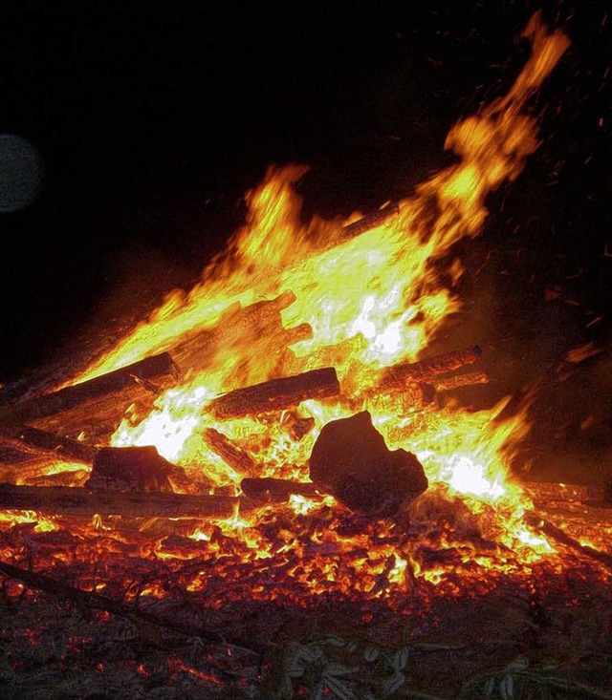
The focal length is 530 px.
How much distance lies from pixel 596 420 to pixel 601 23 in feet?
19.3

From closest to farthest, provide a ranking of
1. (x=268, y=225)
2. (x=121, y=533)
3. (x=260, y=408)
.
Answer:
(x=121, y=533) → (x=260, y=408) → (x=268, y=225)

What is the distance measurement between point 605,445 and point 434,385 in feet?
9.46

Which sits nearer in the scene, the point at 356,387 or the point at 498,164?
the point at 356,387

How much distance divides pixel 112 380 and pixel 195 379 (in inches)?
35.5

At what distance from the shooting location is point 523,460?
681 centimetres

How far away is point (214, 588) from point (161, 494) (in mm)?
941

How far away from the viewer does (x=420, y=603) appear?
334cm

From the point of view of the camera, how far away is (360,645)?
2.89 m

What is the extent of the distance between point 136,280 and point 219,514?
15.4 ft

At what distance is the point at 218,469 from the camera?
16.4ft

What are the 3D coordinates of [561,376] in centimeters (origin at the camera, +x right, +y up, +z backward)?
(354, -37, -737)

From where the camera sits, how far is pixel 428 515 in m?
4.18

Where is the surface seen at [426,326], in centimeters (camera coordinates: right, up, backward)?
(154, 30, -679)

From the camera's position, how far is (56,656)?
278 cm

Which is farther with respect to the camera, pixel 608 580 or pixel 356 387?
pixel 356 387

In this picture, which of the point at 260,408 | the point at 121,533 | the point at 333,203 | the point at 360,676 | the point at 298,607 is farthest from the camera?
the point at 333,203

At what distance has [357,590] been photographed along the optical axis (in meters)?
3.45

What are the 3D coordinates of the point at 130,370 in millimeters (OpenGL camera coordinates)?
(-1599, -183, -4855)

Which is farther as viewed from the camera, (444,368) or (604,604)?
(444,368)

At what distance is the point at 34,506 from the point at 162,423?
56.8 inches

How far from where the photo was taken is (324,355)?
236 inches

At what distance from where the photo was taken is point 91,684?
2.58 meters
